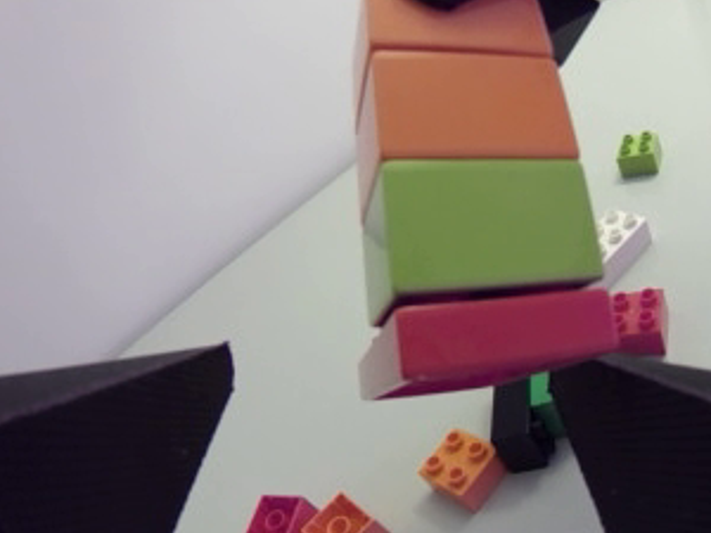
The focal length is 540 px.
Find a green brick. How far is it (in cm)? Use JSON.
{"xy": [477, 223], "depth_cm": 7.2}
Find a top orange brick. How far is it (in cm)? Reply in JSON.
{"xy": [494, 24], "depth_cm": 8.6}
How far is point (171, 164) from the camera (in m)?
0.64
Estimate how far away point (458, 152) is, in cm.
7.5
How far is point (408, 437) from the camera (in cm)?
29.7
